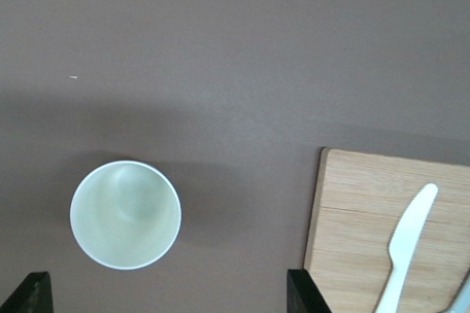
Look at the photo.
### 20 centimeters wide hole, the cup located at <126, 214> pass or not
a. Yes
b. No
a

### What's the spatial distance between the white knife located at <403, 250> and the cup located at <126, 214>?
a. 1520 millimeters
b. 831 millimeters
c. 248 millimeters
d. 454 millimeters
c

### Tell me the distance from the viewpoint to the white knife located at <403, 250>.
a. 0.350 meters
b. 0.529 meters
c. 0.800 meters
a

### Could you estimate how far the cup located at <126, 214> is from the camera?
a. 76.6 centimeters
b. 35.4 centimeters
b

